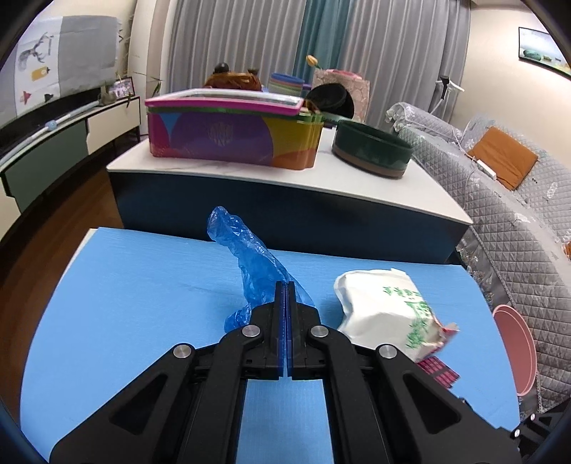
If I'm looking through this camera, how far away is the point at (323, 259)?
Depth: 0.303 metres.

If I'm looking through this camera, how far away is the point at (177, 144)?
Depth: 0.250 metres.

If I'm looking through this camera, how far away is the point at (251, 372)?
Depth: 0.065 metres.

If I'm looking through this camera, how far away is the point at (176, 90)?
Depth: 1.581 metres.

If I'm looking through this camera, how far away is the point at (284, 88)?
Depth: 0.611 metres.

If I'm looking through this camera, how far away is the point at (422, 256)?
Depth: 0.321 metres.

